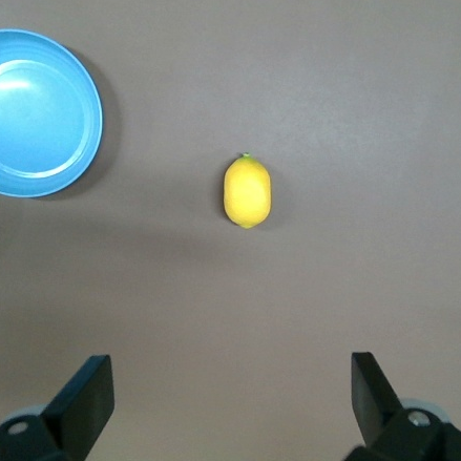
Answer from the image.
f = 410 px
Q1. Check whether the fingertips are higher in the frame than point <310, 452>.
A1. Yes.

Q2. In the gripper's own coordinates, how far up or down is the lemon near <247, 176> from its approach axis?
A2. The gripper's vertical error to the lemon near <247, 176>, expressed in its own frame, is 6.2 cm up.

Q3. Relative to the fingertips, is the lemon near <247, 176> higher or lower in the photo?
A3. In the photo, the lemon near <247, 176> appears higher than the fingertips.

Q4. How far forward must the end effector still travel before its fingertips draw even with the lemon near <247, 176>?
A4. Counting only the direction the gripper points, the lemon near <247, 176> is ahead of the jaw tips by 33.0 cm.

